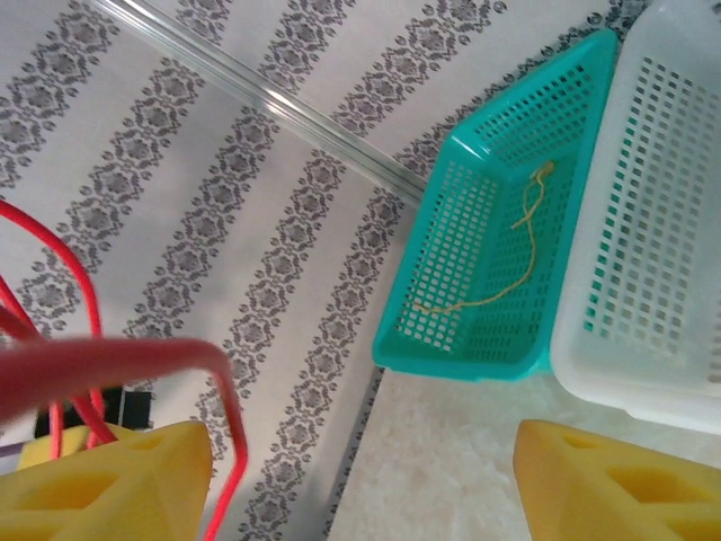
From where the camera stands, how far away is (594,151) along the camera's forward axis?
355 millimetres

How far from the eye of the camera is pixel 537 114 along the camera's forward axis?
52.0 cm

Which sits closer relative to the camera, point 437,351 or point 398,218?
point 437,351

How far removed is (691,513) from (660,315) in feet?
1.051

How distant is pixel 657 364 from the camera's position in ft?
1.018

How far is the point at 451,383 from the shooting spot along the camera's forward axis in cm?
54.9

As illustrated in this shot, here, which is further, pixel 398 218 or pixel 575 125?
pixel 398 218

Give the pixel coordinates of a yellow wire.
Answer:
(533, 250)

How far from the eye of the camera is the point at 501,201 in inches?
24.12

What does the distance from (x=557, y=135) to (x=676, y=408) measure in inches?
15.59

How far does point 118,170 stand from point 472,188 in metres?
0.506

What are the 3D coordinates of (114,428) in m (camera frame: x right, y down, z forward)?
(-0.101, 0.063, 0.180)

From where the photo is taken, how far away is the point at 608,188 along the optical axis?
13.16 inches

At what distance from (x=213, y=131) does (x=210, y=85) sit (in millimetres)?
77

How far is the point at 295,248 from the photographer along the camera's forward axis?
745 millimetres

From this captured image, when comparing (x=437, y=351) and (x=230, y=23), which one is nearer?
(x=437, y=351)

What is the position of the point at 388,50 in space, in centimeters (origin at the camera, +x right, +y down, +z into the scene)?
(3.6, -29.8, 58.4)

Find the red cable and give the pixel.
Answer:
(239,448)

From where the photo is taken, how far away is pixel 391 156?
2.627ft
